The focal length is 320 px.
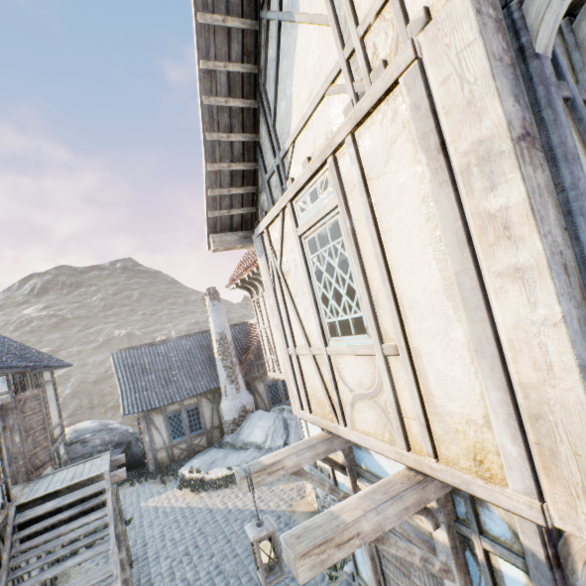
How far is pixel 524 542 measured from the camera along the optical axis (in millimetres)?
2109

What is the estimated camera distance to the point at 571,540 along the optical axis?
195 cm

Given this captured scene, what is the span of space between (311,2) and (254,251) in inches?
232

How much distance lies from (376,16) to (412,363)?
2727 mm

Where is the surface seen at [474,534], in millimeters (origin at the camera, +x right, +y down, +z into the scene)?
(1438, 1920, 2469)

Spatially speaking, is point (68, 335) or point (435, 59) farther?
point (68, 335)

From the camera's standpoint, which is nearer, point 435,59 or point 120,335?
point 435,59

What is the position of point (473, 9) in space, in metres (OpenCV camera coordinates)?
(0.95, -1.49, 1.71)

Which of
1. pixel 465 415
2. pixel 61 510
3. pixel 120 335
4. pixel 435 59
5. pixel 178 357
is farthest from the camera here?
pixel 120 335

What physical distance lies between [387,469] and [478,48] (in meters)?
3.65

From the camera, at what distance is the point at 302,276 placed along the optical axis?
13.0 feet

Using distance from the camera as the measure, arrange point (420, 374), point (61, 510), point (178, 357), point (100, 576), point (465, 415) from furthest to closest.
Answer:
point (178, 357) > point (61, 510) > point (100, 576) > point (420, 374) > point (465, 415)

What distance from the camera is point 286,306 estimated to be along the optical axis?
4570 millimetres

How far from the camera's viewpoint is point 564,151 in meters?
1.68

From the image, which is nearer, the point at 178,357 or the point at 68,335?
the point at 178,357

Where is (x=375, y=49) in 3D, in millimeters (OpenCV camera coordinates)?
(665, -1965, 2613)

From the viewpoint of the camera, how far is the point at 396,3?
7.63ft

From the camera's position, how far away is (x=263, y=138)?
4.80 meters

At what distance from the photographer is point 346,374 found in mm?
3456

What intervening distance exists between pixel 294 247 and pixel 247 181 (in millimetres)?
1848

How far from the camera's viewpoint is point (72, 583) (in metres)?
5.53

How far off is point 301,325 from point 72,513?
669 cm

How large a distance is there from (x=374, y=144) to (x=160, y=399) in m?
15.5
